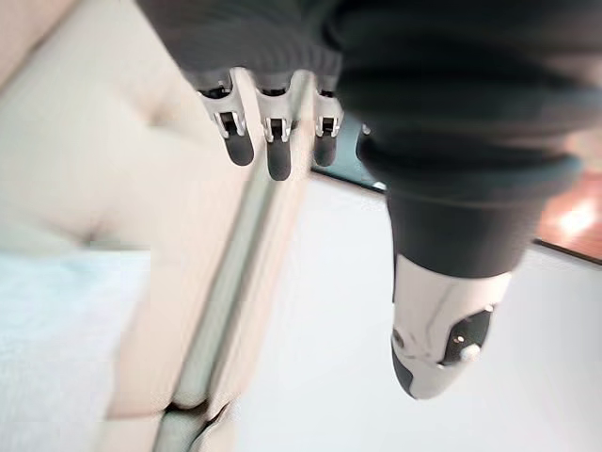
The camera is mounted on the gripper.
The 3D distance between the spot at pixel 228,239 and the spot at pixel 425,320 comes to 18.8 inches.
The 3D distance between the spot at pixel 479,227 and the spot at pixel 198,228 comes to 19.3 inches.
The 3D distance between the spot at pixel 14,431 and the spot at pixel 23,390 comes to 1.0 inches.
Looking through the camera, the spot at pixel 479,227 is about 2.5 inches away.
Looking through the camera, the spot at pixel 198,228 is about 19.5 inches away.
